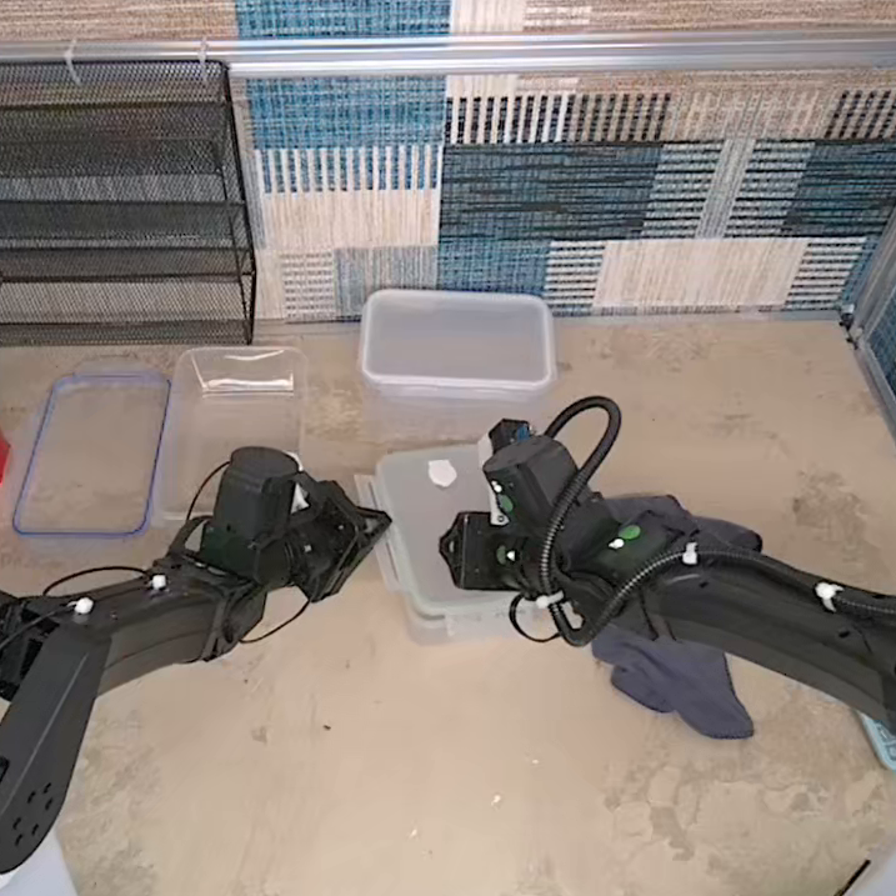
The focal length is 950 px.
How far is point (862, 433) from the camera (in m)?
1.14
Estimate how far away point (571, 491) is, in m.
0.69
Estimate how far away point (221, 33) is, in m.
0.95
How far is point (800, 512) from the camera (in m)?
1.05
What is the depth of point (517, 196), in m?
1.13
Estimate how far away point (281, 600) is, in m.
0.82
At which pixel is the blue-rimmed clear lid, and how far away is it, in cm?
(90, 471), 111.5 cm
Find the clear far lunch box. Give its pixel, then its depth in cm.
(438, 361), 105.1 cm
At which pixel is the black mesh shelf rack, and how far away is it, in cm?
(60, 200), 111.2 cm
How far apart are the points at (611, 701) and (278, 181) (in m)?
0.67
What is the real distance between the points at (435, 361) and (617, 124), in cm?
33.3
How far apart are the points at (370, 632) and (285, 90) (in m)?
0.58
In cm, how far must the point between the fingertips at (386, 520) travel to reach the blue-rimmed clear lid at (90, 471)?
39.1
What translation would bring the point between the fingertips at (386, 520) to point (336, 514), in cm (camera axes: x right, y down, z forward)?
-4.6, -1.6, -9.6
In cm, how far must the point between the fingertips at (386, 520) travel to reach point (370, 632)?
12.3
